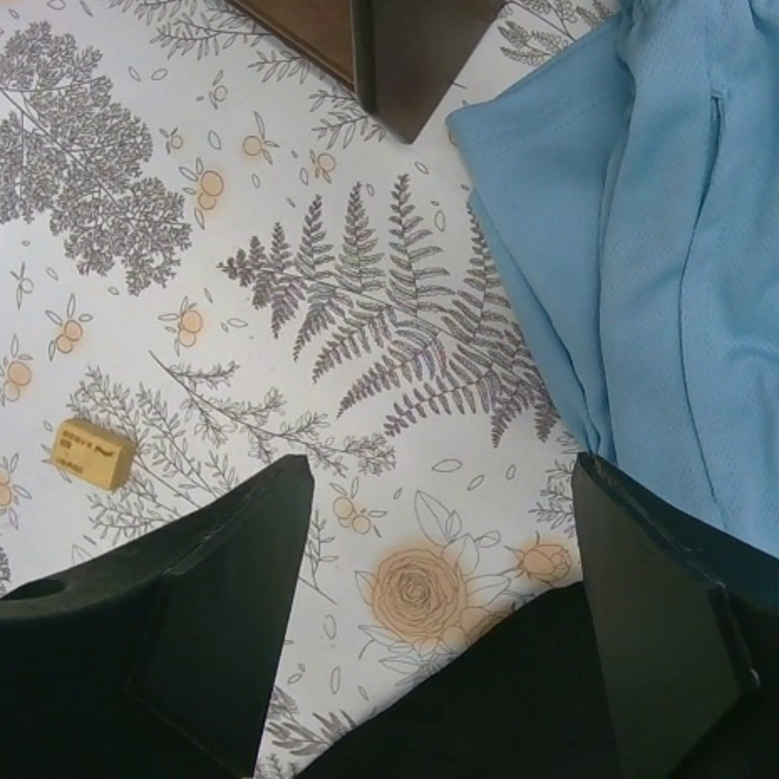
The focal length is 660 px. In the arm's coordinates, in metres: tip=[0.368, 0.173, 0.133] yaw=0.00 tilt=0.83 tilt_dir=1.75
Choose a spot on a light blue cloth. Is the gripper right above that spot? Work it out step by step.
Light blue cloth: at (731, 191)
Spot straight below the gripper: (500, 415)
Offset right in the image ≈ 0.078 m
Offset up in the image ≈ 0.077 m
Image right, in the arm's axes = (cos(yaw), sin(yaw)) = (cos(0.00), sin(0.00)) = (1.000, 0.000)
Image up, in the arm's axes = (-sin(yaw), cos(yaw)) = (0.000, 1.000)
Move = offset right × image right + offset up × image up = 0.078 × (1.000, 0.000) + 0.077 × (0.000, 1.000) = (0.078, 0.077) m
Goal = tip + move = (0.368, 0.173) + (0.078, 0.077) = (0.446, 0.250) m
Length of the move = √(0.078² + 0.077²) = 0.110 m
Lined up (within 0.02 m)? 0.110 ≥ 0.02, so no
